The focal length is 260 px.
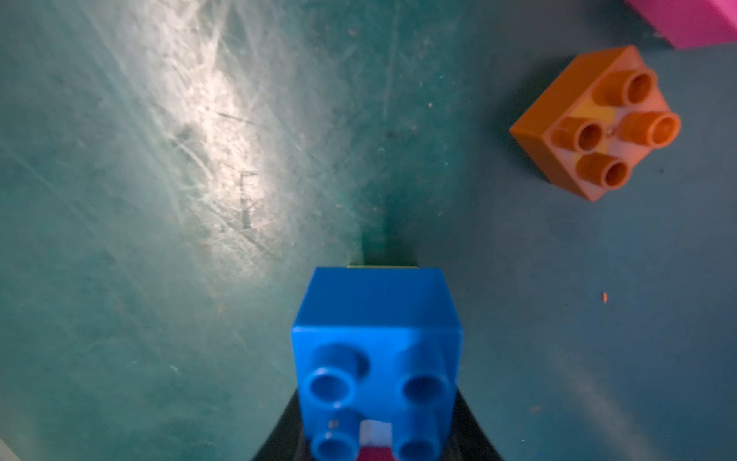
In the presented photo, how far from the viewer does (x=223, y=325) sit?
0.387 ft

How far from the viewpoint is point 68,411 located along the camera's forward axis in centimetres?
13.0

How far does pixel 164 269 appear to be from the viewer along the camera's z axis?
10.5 cm

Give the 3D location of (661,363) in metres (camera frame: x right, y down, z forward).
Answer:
(0.166, 0.070, 0.151)

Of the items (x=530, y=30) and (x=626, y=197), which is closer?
(x=530, y=30)

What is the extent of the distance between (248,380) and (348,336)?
3.88 inches

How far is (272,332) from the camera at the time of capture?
121 mm

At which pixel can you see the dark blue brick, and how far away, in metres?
(376, 315), 0.066 metres

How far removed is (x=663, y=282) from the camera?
0.13 meters

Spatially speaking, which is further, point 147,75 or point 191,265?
point 191,265

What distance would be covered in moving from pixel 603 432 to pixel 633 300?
9.9 centimetres

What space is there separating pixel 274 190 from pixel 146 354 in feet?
0.32

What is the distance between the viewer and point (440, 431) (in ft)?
0.23

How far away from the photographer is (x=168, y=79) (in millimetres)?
81

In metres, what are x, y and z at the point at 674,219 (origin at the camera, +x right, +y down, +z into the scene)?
(0.134, -0.005, 0.115)

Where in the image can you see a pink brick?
(694,16)

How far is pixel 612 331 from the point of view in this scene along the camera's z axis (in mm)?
138

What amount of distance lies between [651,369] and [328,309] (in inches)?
7.88

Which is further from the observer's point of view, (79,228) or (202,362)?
(202,362)
